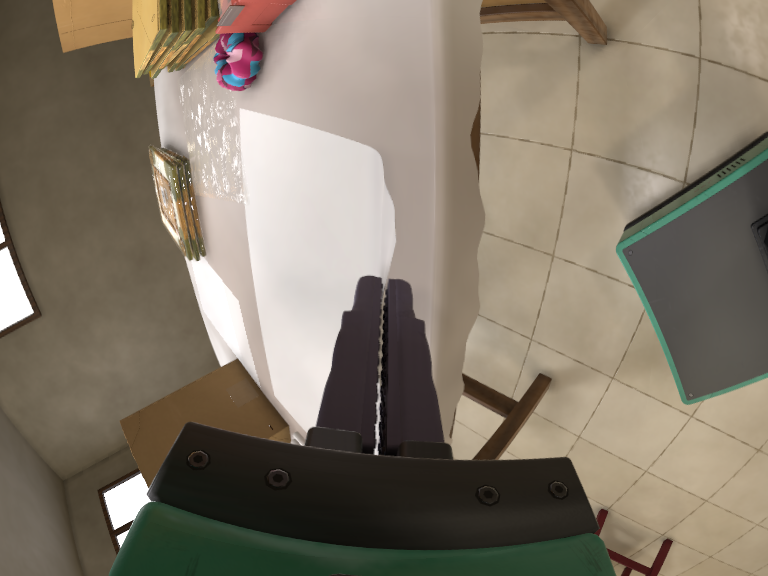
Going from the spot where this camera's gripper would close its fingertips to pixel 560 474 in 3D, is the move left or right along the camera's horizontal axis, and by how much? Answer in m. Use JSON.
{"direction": "right", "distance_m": 0.036}

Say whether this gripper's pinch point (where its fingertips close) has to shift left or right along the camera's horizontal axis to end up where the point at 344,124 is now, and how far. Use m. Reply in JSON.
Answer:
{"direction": "left", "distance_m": 0.027}

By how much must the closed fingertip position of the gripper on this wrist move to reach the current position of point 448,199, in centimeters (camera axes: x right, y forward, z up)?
(3.8, 2.6, 5.4)

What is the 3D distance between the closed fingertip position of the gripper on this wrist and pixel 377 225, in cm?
7.3

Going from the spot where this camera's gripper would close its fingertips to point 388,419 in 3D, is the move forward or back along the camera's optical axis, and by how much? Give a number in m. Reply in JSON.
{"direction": "back", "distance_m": 0.086}

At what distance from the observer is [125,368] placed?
2.495 metres

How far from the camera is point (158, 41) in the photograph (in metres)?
0.256

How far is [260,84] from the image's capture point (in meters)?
0.271

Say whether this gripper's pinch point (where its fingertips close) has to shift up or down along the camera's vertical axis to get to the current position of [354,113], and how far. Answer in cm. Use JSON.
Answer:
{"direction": "up", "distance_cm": 11.7}

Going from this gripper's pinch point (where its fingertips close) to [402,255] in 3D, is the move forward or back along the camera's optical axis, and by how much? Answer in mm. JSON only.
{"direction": "forward", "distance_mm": 60}

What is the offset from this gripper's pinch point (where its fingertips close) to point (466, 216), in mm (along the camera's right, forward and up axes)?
(53, 44, 48)

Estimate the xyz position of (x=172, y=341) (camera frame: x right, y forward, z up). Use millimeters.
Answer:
(-1990, 2812, -503)

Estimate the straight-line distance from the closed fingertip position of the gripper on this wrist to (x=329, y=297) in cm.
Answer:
15.8

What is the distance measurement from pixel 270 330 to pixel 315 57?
14.67 inches

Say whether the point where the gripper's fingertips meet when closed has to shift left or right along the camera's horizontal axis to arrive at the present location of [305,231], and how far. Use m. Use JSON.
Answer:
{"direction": "left", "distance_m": 0.071}

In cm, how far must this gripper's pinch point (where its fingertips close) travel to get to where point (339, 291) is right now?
13.8

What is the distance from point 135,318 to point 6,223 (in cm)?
143.3

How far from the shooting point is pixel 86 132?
5.612ft

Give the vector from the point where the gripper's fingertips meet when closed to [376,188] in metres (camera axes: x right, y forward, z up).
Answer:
(-0.004, 0.047, 0.066)

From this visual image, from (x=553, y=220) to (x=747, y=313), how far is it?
1.842ft
